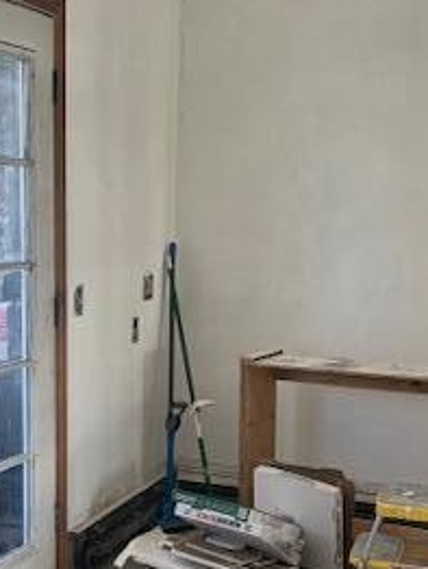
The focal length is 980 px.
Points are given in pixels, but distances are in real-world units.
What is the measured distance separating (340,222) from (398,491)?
1.29 m

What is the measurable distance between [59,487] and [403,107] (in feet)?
6.73

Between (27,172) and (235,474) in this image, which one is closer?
(27,172)

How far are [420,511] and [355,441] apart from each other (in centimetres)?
107

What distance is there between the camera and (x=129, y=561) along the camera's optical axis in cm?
368

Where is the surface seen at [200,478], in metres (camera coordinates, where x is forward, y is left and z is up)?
(4.46, 0.06, -0.90)

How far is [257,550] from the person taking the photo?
3.67m

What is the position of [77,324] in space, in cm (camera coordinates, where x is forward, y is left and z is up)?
(359, 51, -15)

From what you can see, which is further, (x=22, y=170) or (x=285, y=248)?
(x=285, y=248)

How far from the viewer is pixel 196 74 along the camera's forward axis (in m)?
4.40

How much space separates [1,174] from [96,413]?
1.11m

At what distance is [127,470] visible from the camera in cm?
405

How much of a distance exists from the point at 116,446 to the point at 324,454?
0.96 meters

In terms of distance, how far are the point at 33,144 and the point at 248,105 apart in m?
1.35

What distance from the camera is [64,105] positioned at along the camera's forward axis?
341 centimetres

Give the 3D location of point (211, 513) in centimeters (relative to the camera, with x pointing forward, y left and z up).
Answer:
(363, 1, -86)

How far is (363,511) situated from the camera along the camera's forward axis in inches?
165

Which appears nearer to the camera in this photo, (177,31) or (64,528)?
(64,528)

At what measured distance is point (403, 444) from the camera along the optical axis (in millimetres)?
4200

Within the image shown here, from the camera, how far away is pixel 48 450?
133 inches

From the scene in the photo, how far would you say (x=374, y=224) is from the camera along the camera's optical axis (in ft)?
13.8
